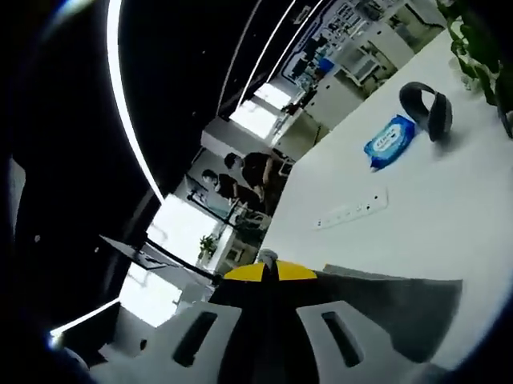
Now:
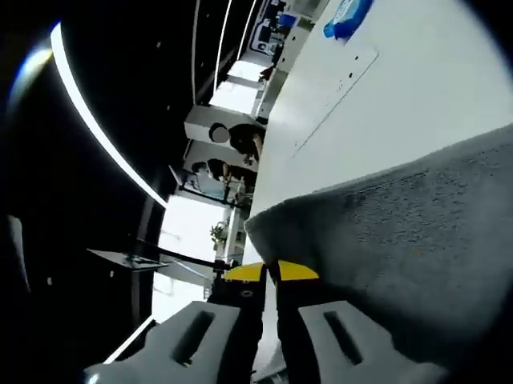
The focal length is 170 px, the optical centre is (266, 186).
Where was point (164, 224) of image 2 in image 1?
[156, 218]
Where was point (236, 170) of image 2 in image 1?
[244, 192]
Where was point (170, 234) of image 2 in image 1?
[158, 229]
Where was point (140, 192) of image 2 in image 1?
[145, 184]
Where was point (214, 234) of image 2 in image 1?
[203, 244]
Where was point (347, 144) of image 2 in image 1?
[349, 249]
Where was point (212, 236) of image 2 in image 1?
[201, 245]
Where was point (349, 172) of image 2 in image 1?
[345, 263]
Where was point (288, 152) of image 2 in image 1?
[311, 224]
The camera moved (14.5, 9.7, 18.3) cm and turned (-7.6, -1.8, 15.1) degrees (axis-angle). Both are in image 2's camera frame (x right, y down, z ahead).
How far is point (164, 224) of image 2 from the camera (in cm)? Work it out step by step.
Same point in image 1: (156, 218)
Lens distortion: too large to triangulate
Depth by eye ≈ 408.5 cm
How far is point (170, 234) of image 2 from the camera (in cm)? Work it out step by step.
Same point in image 1: (158, 229)
Lens distortion: too large to triangulate
Depth by eye ≈ 403.9 cm
